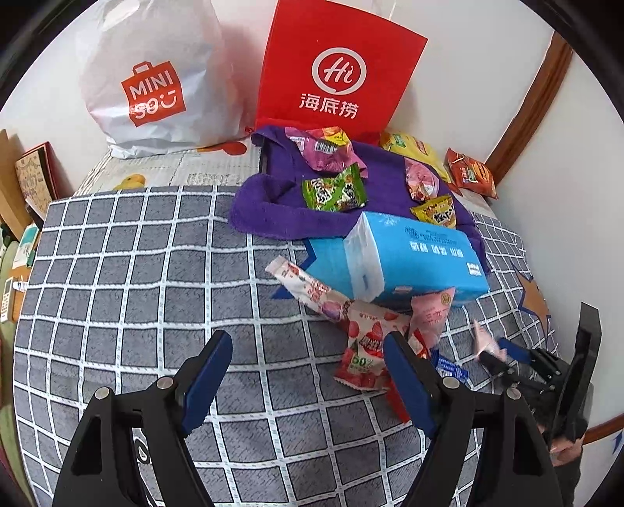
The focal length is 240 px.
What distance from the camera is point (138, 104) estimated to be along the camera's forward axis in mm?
211

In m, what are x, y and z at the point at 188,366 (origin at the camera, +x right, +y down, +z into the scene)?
(-0.045, 0.036, 0.077)

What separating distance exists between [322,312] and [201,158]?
287 millimetres

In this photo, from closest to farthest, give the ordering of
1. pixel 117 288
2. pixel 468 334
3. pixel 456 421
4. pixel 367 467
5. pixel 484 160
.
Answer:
pixel 456 421, pixel 367 467, pixel 117 288, pixel 468 334, pixel 484 160

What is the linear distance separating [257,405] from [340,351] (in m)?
0.084

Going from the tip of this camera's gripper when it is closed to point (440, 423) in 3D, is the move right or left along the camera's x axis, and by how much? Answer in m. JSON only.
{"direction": "right", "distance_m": 0.042}

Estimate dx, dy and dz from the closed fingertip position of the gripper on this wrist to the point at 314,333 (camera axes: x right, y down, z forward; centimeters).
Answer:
(0.6, 1.9, 7.1)

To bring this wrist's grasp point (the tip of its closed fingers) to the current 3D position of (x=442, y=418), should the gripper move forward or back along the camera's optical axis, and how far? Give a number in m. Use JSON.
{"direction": "back", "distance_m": 0.074}

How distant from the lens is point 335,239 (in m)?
0.267

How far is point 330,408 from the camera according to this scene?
0.546 feet

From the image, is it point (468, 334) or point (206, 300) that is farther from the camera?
point (468, 334)

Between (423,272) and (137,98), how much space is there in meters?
0.419

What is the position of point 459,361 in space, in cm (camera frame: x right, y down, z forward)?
(17.3, 10.3, 21.8)

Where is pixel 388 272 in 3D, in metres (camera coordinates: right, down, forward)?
(0.067, 0.001, 0.189)

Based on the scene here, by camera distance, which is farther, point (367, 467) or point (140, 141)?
point (140, 141)

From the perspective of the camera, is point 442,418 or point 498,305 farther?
point 498,305

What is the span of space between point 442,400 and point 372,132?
415 mm

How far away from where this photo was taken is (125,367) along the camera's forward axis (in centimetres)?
14.2

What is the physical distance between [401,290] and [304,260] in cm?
10.1

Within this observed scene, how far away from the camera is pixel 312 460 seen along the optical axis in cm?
13.9

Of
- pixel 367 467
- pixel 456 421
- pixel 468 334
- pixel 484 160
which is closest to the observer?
pixel 456 421

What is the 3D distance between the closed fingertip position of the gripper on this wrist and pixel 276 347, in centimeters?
6.8

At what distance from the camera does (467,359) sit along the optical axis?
0.725ft

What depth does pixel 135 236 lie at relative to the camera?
20.6 cm

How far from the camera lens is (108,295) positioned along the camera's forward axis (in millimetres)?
168

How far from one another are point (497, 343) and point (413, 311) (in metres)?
0.180

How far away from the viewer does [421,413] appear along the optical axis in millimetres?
65
